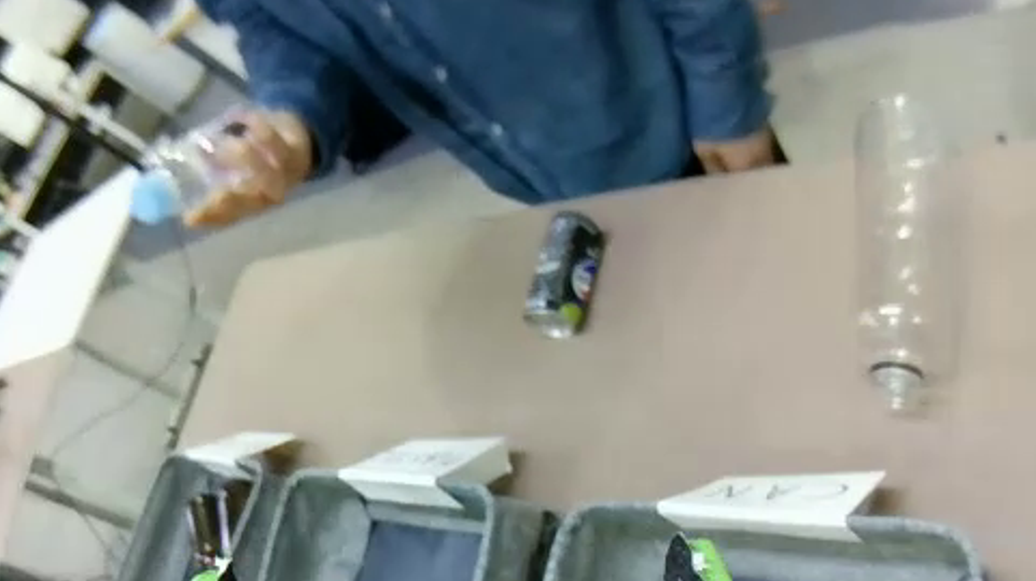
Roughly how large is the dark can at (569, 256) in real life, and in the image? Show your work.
Real size ≈ 12.3 cm
Endpoints: (549, 336), (581, 213)
Apparent size = √((581 - 549)² + (336 - 213)²) = 127 px
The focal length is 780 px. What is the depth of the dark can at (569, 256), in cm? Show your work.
Depth = focal length × real size / apparent size = 780 × 12.3 / 127 = 75.5 cm
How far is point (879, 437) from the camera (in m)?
0.49
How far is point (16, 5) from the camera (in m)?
4.12
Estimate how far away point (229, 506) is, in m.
0.93
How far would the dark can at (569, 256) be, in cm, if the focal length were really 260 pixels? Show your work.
Depth = focal length × real size / apparent size = 260 × 12.3 / 127 = 25.2 cm
